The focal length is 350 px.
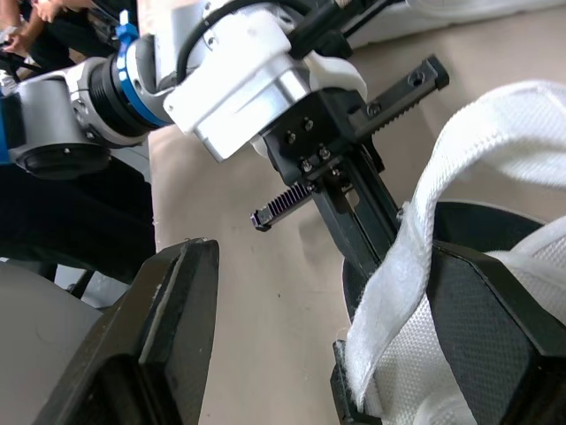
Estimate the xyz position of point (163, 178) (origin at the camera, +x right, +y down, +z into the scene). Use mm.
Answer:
(-116, -36, 335)

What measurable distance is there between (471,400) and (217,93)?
108 millimetres

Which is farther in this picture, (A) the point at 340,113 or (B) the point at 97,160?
(B) the point at 97,160

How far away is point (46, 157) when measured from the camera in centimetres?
24.6

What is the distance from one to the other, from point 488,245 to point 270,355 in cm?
13.4

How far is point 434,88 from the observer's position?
13.9cm

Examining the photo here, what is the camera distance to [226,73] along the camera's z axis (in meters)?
0.110

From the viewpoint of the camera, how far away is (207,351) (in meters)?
0.079

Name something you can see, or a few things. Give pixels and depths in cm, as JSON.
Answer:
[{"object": "loose white strap", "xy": [416, 238], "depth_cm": 8.5}]

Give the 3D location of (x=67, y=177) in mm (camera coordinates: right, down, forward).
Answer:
(-174, -31, 278)

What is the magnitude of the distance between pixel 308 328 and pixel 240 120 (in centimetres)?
13.2

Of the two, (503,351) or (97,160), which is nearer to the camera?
(503,351)

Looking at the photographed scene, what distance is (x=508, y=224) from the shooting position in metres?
0.143

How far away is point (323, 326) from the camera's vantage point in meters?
0.195

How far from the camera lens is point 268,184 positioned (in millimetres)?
254

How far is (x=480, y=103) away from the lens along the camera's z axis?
0.088 metres

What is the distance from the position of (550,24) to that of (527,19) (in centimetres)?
1.2

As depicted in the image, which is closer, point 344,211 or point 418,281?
point 418,281
